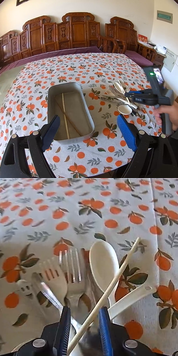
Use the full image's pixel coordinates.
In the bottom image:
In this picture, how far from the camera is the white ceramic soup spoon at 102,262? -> About 0.189m.
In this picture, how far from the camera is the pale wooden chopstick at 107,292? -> About 0.164m.
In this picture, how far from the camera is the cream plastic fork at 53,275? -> About 0.200m.
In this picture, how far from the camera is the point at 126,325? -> About 0.157m.
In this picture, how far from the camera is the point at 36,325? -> About 0.163m.
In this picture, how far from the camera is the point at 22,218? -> About 0.280m.
